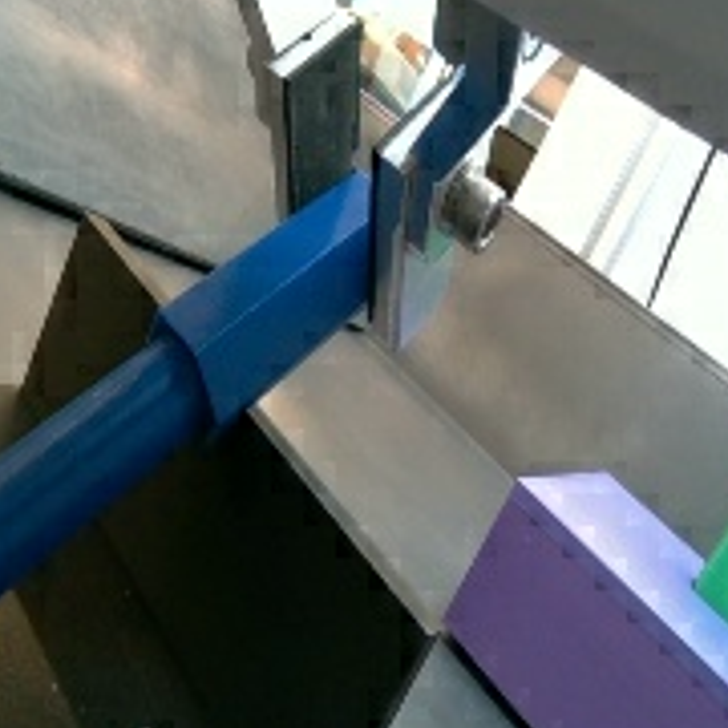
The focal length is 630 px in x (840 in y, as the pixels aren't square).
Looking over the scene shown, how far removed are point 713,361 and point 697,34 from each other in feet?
1.602

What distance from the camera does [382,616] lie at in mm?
111

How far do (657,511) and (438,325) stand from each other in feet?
0.679

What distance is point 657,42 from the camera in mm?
65

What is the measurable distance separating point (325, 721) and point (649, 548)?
0.228 meters

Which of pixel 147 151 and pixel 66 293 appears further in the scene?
pixel 147 151

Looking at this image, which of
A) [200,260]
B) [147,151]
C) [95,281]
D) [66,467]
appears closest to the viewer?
[66,467]

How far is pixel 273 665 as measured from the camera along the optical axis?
4.72 inches

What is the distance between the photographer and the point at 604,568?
8.26 inches

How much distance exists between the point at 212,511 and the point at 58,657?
0.116ft

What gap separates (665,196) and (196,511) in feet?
1.982

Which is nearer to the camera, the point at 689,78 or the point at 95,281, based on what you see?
the point at 689,78

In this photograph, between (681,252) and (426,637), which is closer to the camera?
(426,637)

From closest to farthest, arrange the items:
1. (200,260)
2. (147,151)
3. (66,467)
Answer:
(66,467), (147,151), (200,260)

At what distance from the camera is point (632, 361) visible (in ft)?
1.670

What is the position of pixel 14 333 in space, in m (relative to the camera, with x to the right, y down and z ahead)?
(-0.116, -0.008, 0.203)

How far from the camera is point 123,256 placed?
154 mm

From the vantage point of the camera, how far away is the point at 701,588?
284mm

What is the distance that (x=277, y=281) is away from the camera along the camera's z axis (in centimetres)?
12.3

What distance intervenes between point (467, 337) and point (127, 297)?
434 millimetres

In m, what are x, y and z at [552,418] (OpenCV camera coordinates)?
(0.152, 0.034, 0.520)

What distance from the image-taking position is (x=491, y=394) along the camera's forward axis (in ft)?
1.773

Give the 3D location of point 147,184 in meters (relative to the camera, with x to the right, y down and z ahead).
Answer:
(-0.129, -0.080, 0.371)
